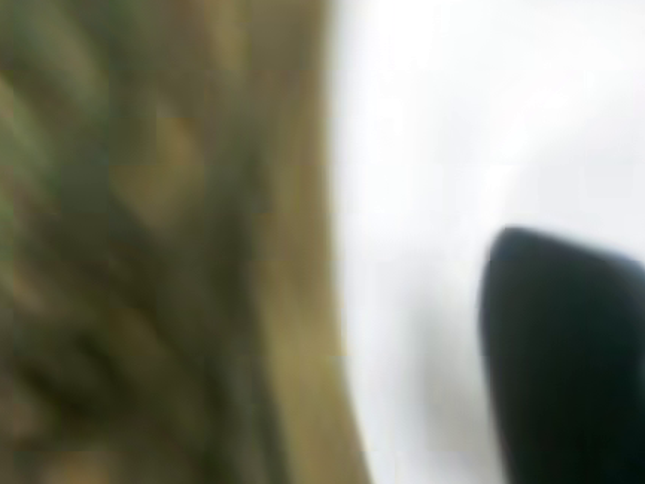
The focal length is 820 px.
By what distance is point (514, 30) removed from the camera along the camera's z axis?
16.1cm

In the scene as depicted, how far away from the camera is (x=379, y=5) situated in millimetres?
163

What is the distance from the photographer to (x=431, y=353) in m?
0.162

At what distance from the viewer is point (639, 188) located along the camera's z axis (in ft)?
0.510

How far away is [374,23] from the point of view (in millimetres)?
162

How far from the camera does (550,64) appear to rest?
16.0cm

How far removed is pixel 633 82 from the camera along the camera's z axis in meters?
0.156
